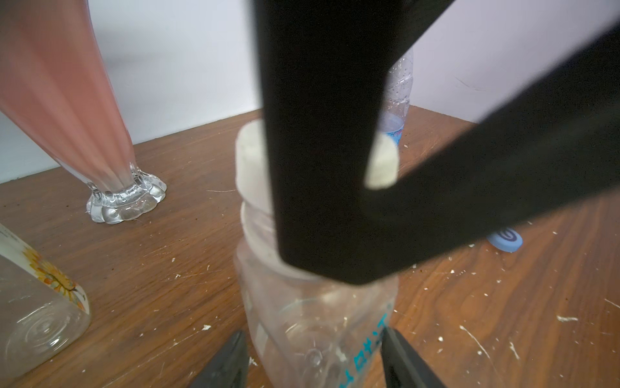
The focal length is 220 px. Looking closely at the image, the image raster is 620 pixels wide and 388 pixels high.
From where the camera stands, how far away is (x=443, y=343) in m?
0.181

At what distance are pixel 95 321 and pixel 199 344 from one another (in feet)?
0.326

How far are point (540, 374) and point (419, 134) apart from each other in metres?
0.416

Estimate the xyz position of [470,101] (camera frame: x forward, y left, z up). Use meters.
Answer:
(0.518, -0.381, 0.246)

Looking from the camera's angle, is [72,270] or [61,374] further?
[72,270]

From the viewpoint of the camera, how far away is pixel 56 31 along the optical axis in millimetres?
174

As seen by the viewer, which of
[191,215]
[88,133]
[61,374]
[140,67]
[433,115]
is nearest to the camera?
[61,374]

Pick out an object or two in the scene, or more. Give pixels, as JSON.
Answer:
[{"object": "clear bottle", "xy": [318, 318]}]

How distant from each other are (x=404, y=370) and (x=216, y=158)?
0.402 metres

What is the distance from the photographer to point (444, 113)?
1.857 ft

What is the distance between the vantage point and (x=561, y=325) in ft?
0.629

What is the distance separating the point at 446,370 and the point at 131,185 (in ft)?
1.255

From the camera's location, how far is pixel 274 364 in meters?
0.086

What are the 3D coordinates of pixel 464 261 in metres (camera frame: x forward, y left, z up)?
(0.241, -0.171, -0.052)

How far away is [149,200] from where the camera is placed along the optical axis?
11.52 inches

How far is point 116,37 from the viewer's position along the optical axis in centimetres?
36.1

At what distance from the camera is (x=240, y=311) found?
19.7 centimetres

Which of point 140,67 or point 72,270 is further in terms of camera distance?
point 140,67
